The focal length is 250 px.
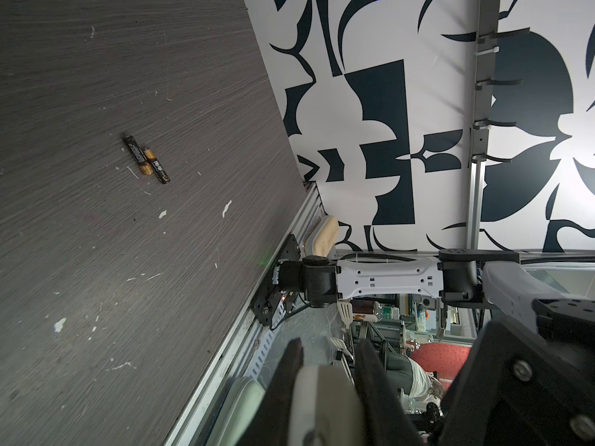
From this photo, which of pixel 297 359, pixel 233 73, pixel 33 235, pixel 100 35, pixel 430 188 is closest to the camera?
pixel 297 359

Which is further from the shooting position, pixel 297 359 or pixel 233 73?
pixel 233 73

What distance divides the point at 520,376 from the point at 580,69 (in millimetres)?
631

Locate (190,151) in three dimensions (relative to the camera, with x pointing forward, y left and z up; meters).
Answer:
(0.383, 0.153, 0.099)

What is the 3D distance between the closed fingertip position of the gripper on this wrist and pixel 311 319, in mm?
656

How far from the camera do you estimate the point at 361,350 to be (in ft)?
0.278

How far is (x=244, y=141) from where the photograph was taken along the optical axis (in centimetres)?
49.1

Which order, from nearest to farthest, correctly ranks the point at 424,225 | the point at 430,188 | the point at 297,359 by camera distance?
the point at 297,359, the point at 430,188, the point at 424,225

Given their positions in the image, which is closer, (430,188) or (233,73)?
(233,73)

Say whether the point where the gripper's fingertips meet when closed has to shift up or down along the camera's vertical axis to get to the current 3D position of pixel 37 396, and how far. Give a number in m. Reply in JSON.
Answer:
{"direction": "down", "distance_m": 0.090}

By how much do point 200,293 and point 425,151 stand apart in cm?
57.2

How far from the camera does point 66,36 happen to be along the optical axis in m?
0.264

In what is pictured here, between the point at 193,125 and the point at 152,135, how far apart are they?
68mm

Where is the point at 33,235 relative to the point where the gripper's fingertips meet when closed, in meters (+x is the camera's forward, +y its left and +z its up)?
(0.151, 0.235, 0.038)

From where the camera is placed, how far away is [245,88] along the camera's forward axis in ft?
1.630

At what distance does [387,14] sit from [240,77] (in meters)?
0.316

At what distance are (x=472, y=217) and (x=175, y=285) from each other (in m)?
0.692

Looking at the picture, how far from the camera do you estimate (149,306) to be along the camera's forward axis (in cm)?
33.1

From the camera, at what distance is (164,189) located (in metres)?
0.348

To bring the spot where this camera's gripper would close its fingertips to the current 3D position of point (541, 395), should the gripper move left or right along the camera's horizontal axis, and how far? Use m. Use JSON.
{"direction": "right", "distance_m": 0.085}

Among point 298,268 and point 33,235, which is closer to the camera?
point 33,235

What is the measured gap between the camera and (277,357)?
562mm

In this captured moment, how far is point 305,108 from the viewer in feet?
2.115

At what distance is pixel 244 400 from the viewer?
42.8 centimetres

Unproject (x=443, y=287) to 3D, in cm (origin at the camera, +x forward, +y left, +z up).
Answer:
(41.4, -25.8, -10.6)

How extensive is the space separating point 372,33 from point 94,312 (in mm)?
620

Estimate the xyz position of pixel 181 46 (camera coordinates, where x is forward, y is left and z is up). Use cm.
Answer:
(37.3, 16.4, 23.8)
